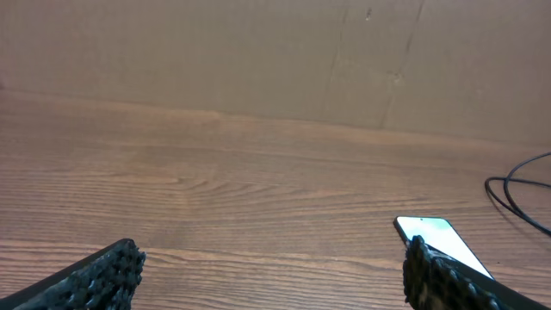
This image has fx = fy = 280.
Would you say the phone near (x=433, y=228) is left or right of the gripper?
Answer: Should be right.
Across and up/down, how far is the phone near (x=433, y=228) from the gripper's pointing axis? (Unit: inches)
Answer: Move the gripper 8.0 inches right and 6.7 inches down.
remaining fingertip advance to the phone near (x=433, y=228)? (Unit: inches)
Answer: Close to 8.3 inches.
